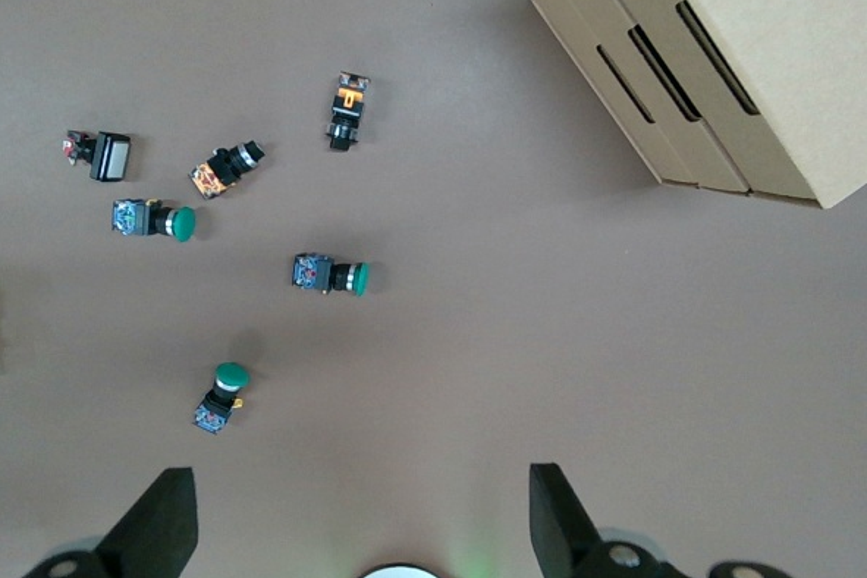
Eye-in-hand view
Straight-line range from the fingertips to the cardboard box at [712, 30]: 34.1 cm.
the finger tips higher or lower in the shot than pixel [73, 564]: Higher.
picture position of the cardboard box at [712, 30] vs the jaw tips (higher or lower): Higher.
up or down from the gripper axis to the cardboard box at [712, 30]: Up.
